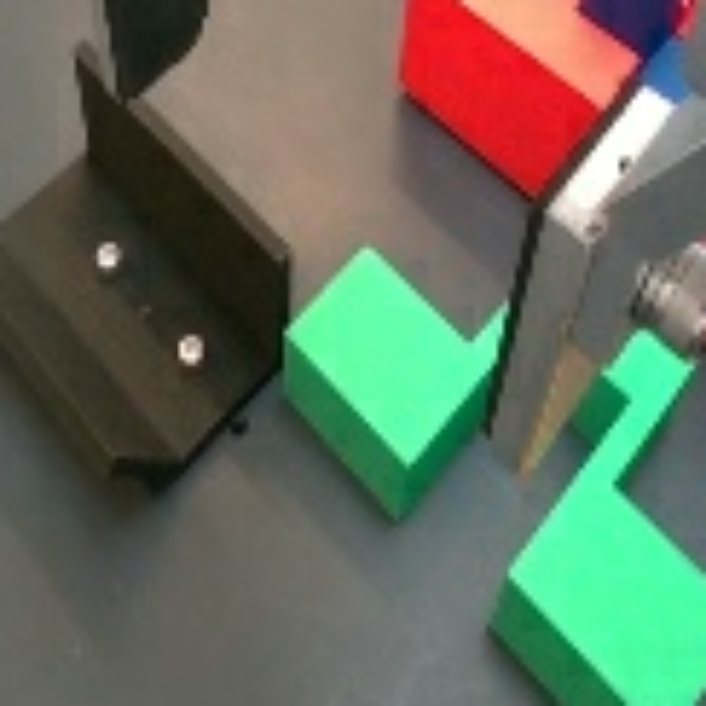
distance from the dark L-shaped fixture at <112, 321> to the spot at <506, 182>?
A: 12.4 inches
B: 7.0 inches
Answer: B: 7.0 inches
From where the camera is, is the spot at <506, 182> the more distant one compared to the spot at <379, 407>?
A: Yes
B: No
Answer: A: Yes
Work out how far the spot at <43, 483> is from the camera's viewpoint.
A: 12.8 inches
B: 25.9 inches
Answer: A: 12.8 inches
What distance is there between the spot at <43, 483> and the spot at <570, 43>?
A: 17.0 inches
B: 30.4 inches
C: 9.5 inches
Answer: C: 9.5 inches
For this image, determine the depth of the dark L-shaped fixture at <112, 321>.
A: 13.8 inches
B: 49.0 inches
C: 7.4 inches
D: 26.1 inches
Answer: A: 13.8 inches
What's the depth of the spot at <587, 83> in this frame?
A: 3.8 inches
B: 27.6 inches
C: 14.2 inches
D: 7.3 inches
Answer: C: 14.2 inches
